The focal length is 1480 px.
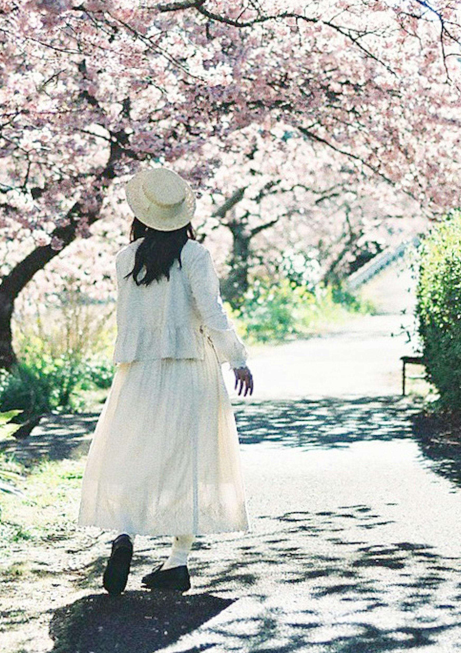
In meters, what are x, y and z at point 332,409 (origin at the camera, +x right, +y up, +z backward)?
(1.16, -0.93, -17.12)

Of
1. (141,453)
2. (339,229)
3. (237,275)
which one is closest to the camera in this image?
(141,453)

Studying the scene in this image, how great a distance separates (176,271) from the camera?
6.87 metres

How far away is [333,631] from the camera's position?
20.1 feet

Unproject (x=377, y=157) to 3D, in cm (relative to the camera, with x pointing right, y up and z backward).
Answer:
(166, 191, -1667)

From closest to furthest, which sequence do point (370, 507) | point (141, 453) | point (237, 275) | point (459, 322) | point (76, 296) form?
point (141, 453) < point (370, 507) < point (459, 322) < point (76, 296) < point (237, 275)

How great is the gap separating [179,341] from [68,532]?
2.24m

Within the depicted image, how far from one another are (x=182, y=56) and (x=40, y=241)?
3.17 m

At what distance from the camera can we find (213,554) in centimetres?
783

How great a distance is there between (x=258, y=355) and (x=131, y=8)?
59.8ft

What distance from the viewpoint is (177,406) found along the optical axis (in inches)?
268

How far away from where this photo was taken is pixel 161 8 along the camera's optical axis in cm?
1196

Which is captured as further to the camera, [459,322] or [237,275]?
[237,275]

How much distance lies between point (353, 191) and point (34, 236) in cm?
1681

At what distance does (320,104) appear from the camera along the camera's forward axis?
50.5ft

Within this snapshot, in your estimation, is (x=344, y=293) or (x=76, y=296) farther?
(x=344, y=293)

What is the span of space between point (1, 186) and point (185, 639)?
983 cm

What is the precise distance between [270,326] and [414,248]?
1225 cm

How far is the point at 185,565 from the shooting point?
6.79 meters

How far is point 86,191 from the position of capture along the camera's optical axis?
15.5m

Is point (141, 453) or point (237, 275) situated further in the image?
point (237, 275)

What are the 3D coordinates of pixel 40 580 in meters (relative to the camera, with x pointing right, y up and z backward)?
(-0.92, -1.22, -7.25)

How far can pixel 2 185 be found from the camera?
15137 mm
